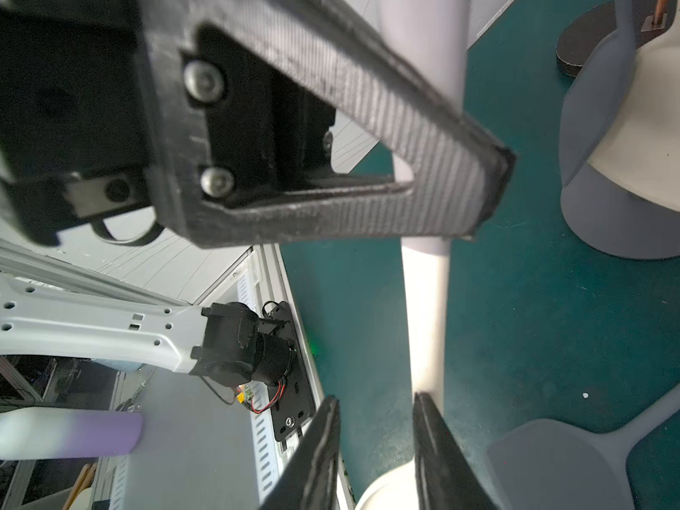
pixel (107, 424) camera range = 58.8 cm.
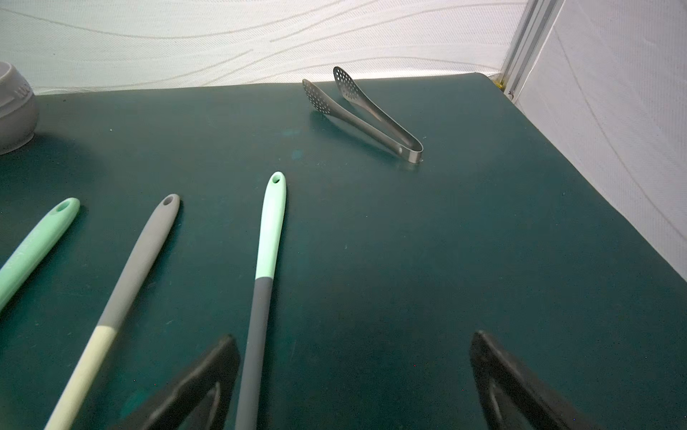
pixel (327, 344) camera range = 15.9 cm.
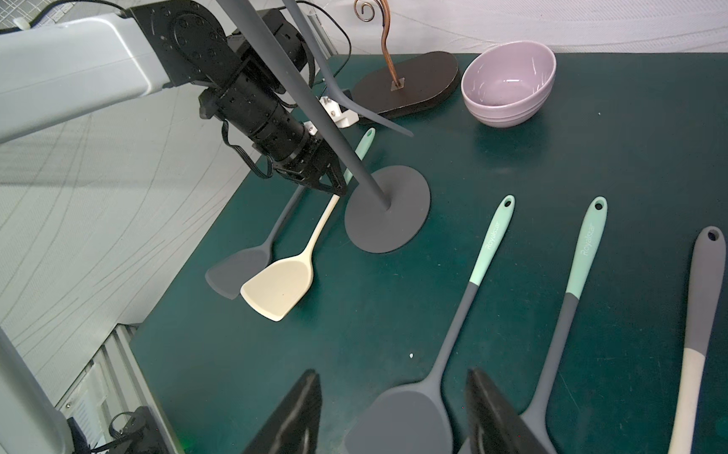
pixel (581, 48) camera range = 41.3 cm.
